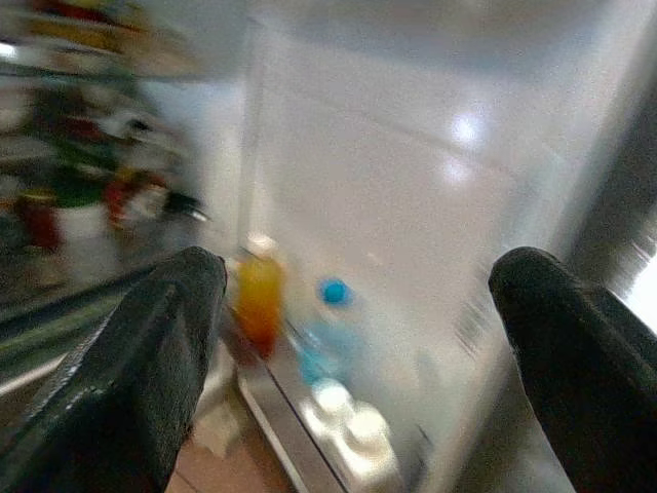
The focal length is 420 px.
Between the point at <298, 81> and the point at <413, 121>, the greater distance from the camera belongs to the point at <298, 81>.
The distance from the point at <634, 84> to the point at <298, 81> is 42.9 centimeters.
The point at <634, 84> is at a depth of 22.6 centimeters.
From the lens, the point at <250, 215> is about 72.4 centimeters away.
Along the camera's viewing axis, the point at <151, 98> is 82.2 centimeters out.
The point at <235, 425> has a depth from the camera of 89.8 centimeters.
